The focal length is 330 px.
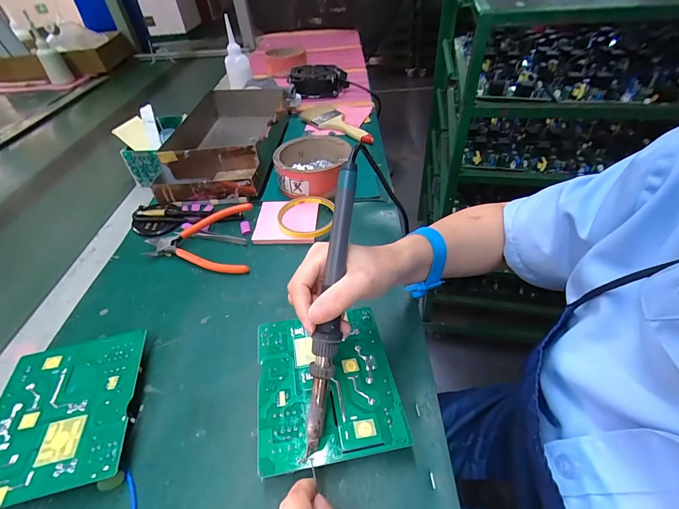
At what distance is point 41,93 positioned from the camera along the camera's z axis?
3.325ft

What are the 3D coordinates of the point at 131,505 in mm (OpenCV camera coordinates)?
(-156, 188, 250)

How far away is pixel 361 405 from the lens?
27.0cm

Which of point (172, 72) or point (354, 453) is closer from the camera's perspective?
point (354, 453)

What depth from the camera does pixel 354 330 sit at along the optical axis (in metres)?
0.321

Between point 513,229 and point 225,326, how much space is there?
0.318 metres

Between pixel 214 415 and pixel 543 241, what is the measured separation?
1.103ft

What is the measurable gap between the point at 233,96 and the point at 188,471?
2.176 ft

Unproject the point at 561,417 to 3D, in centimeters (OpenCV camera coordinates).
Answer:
(15.1, 11.0, 22.6)

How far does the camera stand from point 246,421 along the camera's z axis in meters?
0.290

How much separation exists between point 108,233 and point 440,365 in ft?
3.285

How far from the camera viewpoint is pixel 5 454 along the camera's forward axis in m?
0.256

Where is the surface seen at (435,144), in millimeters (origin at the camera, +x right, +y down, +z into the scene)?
(359, -412, 1247)

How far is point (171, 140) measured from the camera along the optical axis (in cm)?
61.2

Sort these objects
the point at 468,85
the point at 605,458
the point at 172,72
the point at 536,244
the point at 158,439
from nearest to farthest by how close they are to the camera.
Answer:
the point at 605,458 → the point at 158,439 → the point at 536,244 → the point at 468,85 → the point at 172,72

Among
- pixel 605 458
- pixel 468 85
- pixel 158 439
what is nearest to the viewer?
pixel 605 458

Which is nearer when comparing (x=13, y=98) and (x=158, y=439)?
(x=158, y=439)

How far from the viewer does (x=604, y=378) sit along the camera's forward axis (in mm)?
207

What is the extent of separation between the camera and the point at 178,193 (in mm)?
504

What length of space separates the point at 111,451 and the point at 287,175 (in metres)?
0.369

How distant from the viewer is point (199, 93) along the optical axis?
1293 mm

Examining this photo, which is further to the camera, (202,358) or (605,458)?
(202,358)

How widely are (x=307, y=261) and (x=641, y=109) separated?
67.9 cm
